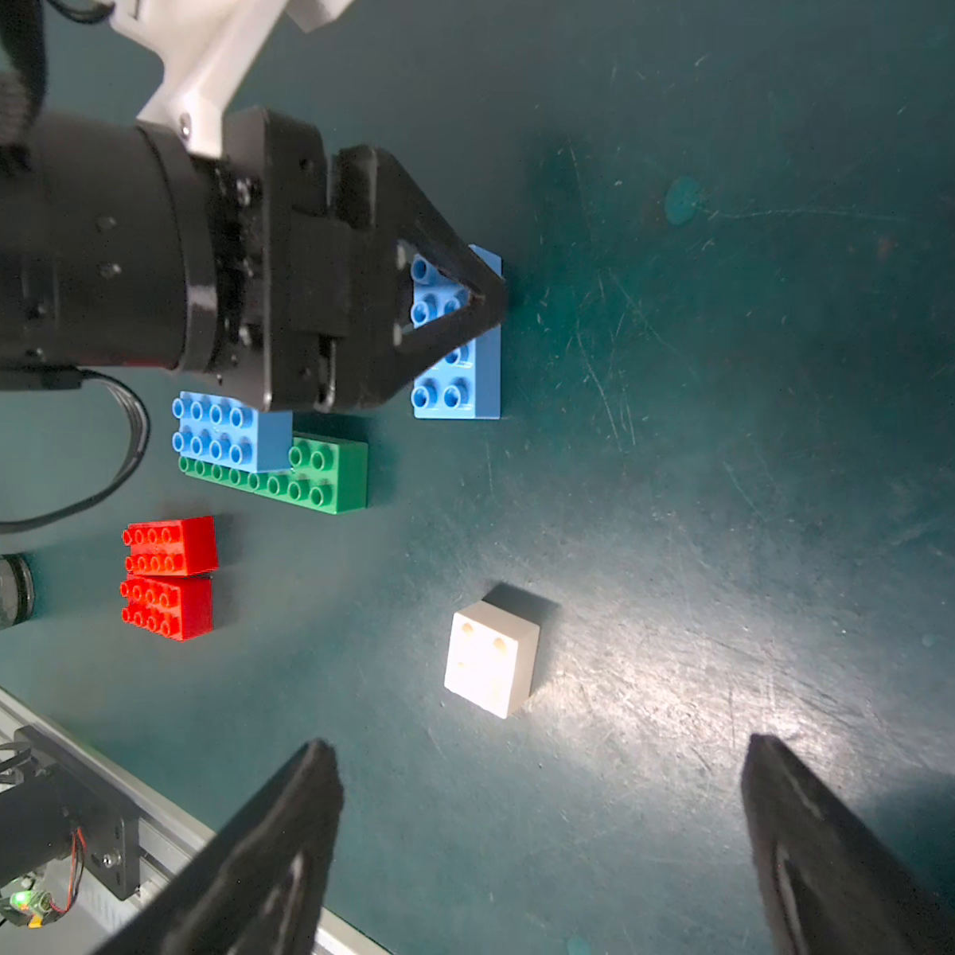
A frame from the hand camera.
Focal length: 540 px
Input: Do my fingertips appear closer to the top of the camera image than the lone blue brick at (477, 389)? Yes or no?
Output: no
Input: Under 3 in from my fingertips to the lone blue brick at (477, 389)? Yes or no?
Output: no
